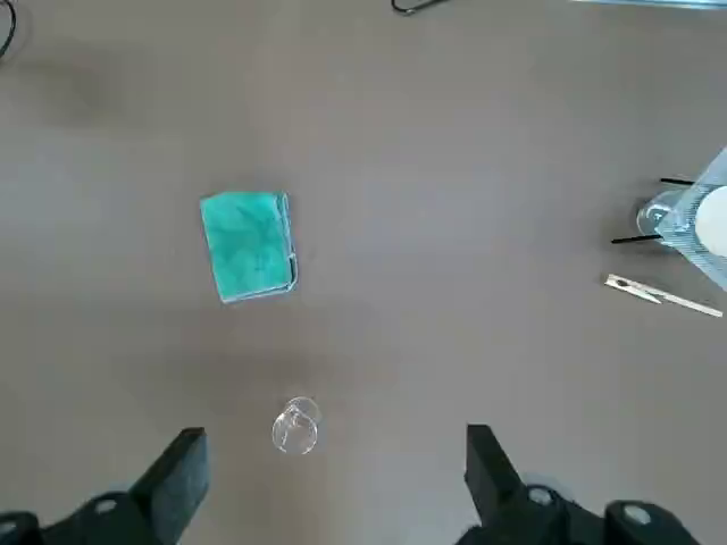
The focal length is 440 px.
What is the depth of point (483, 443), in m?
0.125
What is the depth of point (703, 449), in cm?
66.9
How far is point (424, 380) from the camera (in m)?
0.651
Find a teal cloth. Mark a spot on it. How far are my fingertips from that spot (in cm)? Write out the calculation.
Where the fingertips would meet: at (340, 428), depth ≈ 15.6 cm
Teal cloth: at (245, 224), depth ≈ 61.1 cm
Forward = object depth - fingertip depth = 61.1 - 15.6 = 45.5 cm
Right of the fingertips ≈ -15.7 cm
Down from the fingertips ≈ -12.4 cm
Straight-line distance = sqrt(forward^2 + right^2 + down^2) = sqrt(45.5^2 + (-15.7)^2 + (-12.4)^2) = 49.7 cm
